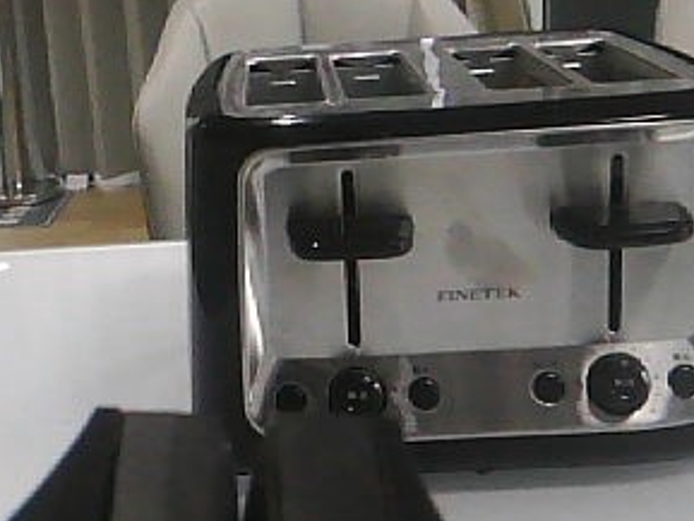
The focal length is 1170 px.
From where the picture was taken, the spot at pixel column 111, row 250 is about 921 millimeters away.
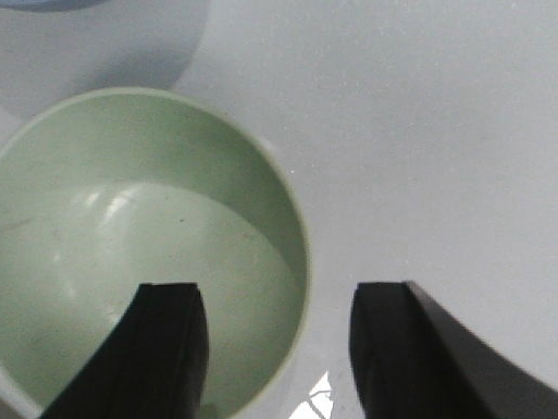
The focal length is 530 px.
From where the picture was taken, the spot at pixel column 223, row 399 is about 207 millimeters away.
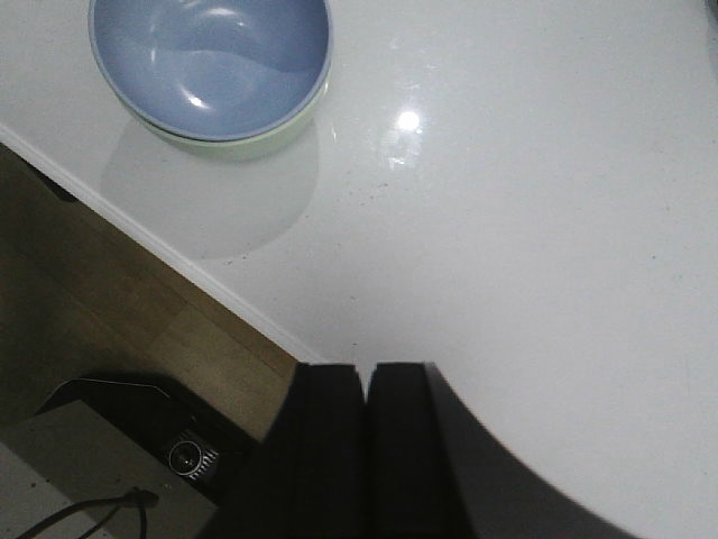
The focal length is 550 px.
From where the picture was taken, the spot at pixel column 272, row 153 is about 378 millimeters away.
